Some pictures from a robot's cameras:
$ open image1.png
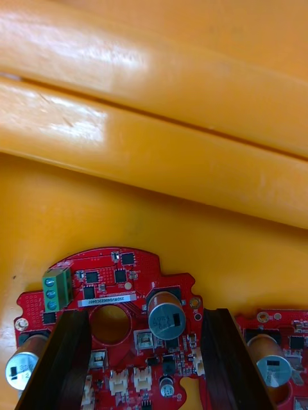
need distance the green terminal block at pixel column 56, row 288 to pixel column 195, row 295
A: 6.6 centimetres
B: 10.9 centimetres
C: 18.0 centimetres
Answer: A
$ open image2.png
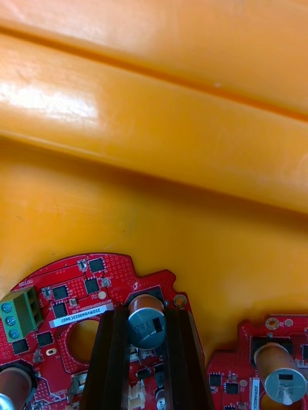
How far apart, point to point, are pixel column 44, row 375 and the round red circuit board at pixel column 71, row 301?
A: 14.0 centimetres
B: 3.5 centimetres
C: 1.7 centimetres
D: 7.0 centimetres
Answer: B
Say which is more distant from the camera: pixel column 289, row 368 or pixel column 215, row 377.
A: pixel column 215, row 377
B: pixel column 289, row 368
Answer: A
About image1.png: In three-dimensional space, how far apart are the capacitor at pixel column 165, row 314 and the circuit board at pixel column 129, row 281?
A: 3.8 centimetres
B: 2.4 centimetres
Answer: B
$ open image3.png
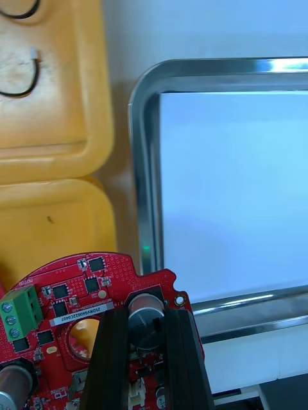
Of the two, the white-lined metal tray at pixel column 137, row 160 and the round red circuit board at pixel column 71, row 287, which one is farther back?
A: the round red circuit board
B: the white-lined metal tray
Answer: B
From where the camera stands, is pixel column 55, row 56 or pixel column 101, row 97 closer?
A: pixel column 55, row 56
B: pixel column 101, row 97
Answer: B
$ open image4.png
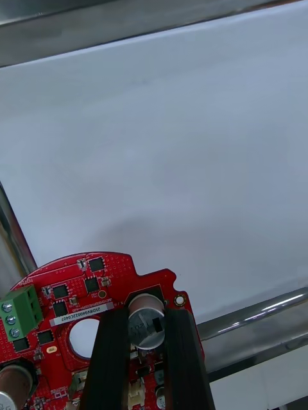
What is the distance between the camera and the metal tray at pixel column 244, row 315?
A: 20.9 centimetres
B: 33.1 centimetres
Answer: A
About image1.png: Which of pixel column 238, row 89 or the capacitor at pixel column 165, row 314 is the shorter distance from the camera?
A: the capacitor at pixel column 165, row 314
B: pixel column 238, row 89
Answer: B
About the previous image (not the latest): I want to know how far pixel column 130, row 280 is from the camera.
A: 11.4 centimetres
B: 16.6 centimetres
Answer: A
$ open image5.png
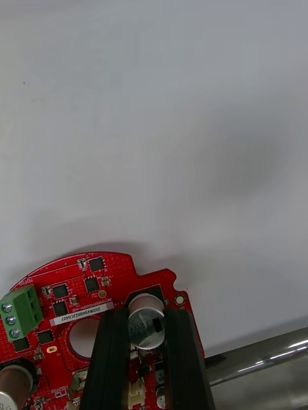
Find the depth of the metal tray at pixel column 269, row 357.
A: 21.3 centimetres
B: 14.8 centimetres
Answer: B
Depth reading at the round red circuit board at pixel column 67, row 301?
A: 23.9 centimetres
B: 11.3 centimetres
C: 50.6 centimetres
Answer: B
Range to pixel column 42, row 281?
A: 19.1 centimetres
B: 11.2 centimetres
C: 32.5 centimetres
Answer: B
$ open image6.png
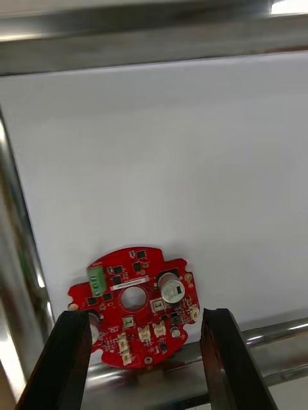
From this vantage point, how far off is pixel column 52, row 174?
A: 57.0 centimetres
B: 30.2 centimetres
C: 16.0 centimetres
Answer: C
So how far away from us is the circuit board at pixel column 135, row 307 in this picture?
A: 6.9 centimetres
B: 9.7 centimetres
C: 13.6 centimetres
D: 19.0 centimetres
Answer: D
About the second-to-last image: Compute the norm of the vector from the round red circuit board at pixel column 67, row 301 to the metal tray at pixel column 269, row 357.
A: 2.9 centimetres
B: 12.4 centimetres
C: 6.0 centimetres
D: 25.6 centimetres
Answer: B
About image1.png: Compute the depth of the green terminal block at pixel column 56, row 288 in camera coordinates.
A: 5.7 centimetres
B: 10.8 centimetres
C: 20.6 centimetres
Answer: B
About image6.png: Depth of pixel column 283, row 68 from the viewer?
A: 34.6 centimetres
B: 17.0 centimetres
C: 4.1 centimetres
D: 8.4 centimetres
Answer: B
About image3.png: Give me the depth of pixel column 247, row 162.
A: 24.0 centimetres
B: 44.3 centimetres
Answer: A
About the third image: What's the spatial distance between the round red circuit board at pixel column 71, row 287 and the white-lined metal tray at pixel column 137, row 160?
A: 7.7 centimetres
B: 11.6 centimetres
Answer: B
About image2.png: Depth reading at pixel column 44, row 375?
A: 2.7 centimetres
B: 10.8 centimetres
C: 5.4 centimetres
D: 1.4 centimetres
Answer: B
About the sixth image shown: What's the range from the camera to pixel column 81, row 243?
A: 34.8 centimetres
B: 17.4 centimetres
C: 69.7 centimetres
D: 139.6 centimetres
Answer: B
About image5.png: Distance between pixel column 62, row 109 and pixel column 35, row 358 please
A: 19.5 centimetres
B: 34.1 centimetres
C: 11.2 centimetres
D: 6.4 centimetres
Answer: C
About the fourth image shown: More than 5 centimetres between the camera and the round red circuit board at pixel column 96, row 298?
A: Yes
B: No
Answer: A
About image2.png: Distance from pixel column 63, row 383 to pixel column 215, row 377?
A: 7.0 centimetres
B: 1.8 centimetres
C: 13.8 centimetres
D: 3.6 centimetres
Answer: A
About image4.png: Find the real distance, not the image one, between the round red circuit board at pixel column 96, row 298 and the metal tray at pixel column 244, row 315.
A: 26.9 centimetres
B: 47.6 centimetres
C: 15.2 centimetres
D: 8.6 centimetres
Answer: C
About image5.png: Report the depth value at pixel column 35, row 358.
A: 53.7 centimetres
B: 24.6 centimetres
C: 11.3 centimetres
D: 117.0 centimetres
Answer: C
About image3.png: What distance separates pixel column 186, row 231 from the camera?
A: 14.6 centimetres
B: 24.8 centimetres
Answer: B
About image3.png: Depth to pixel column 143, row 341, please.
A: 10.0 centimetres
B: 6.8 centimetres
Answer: A
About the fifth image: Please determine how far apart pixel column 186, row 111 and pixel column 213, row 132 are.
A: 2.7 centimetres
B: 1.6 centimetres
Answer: B
